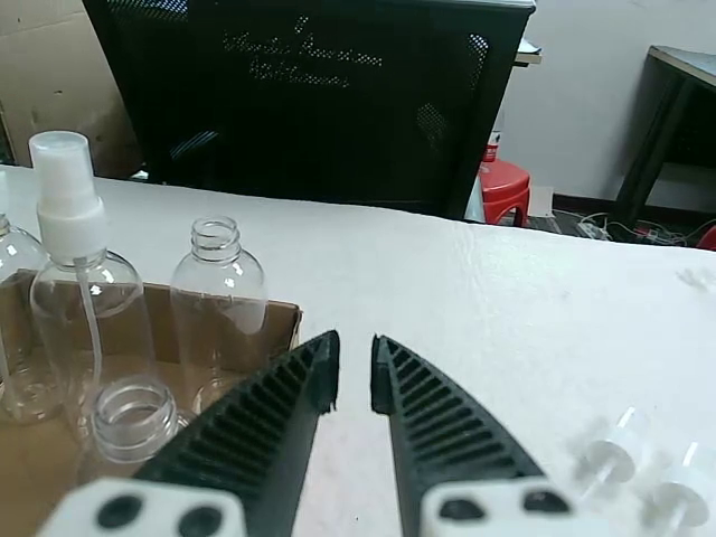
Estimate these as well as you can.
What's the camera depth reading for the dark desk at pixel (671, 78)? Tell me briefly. That's 2.06 m.
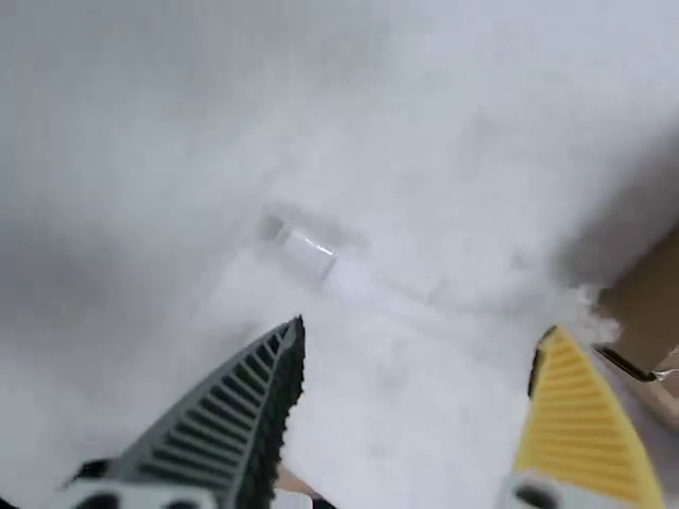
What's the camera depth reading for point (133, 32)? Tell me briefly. That's 0.19 m.
